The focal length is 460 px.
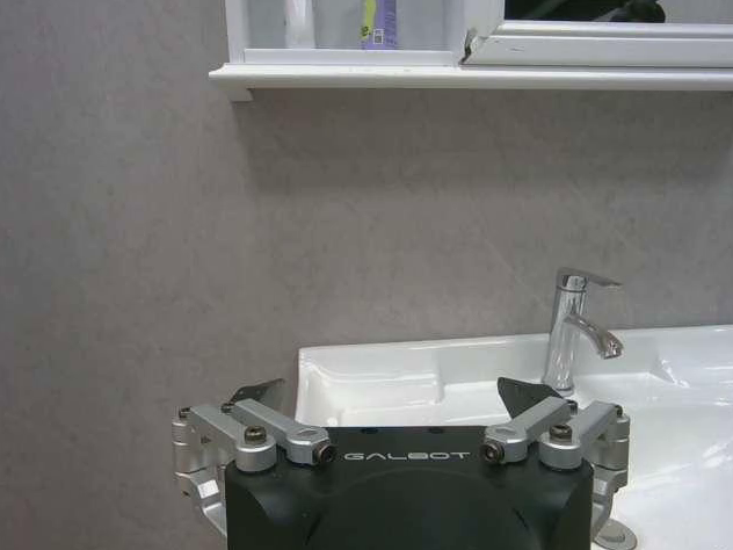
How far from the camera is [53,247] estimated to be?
2.124 feet

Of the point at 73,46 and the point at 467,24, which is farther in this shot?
the point at 73,46

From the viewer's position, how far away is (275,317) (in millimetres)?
697

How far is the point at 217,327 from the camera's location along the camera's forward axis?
0.693 metres

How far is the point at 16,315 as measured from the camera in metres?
0.661

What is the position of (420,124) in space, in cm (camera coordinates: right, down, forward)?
(7.8, -21.6, 66.0)

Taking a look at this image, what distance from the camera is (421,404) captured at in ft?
2.183

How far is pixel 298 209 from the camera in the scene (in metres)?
0.668

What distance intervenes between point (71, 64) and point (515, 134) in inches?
24.32

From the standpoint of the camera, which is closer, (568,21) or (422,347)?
(568,21)

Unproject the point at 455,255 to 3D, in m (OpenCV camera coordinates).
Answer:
(0.137, -0.029, 0.706)

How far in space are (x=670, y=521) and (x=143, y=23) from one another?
37.63 inches

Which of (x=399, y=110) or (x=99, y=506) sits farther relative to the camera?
(x=99, y=506)

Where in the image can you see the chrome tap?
(575, 327)

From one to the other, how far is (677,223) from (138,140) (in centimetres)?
83.3

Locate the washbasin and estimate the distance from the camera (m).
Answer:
(378, 369), 0.691 m

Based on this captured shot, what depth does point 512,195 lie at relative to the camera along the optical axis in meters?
0.696

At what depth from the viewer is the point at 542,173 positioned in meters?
0.694

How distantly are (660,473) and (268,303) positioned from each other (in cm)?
61.7
